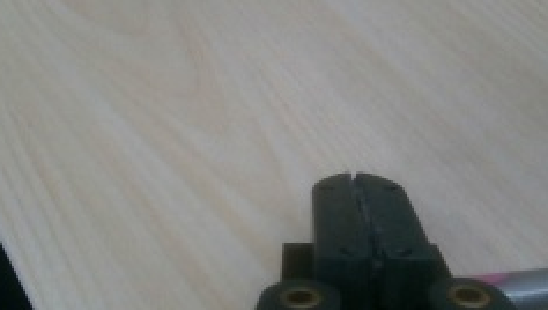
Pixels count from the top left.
- In terms of distance to the camera, which is greater: pixel (396, 260) or pixel (91, 49)?
- Pixel (91, 49)
- Tell me the distance between the camera and pixel (523, 197). Roughly is fine.
- Around 117 millimeters
- How far from the camera would you say pixel (292, 179) is? Roughly is fine.
- Around 130 millimeters
- Are the camera and pixel (334, 119) more than 320 millimeters apart? Answer yes or no.
- No
